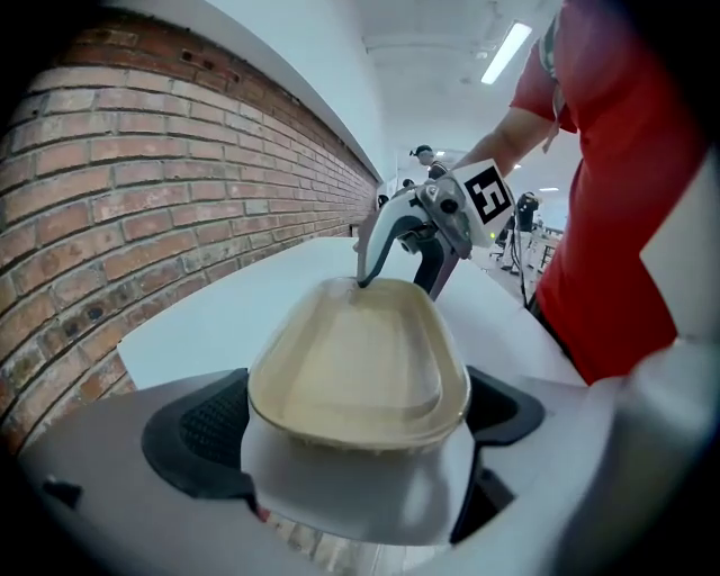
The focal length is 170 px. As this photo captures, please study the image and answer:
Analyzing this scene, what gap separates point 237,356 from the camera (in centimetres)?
14.9

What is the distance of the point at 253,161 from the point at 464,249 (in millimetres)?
705

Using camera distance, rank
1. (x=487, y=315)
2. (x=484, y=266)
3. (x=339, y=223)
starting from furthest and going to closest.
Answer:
(x=484, y=266) > (x=339, y=223) > (x=487, y=315)

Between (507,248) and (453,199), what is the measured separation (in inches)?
153.27

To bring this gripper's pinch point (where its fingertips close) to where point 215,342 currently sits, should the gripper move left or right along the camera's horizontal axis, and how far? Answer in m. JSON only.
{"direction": "left", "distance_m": 0.182}

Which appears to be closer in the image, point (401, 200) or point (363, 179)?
point (401, 200)

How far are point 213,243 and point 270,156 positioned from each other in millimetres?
427

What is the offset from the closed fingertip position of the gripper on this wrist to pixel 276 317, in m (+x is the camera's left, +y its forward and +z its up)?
(0.123, 0.106, 0.014)

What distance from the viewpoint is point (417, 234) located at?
20.0 centimetres

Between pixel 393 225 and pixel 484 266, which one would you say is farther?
pixel 484 266

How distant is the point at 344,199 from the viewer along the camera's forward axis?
1422 mm

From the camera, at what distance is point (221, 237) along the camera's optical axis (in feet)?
1.344

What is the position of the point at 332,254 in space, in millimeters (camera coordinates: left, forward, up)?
(85, 505, 105)

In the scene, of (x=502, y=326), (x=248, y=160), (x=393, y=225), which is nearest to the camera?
(x=393, y=225)

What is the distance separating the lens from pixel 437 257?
189 millimetres

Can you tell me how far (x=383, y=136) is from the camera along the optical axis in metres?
2.190

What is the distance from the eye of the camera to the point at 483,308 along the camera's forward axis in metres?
0.232

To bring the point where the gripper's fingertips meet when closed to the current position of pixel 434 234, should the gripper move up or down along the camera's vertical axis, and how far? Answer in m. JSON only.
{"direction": "up", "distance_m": 0.115}

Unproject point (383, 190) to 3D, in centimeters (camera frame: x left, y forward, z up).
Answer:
(-44.4, 306.6, 195.2)

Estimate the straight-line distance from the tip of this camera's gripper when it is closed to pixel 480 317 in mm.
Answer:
195

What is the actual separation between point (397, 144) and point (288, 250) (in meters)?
3.548

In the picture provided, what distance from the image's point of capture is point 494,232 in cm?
15.6

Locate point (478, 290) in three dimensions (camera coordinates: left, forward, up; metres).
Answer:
(-0.225, 0.286, -0.003)

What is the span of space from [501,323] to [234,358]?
1.093 feet

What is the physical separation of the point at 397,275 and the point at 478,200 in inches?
8.88

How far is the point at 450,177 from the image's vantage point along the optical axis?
0.145 metres

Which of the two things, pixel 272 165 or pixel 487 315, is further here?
pixel 272 165
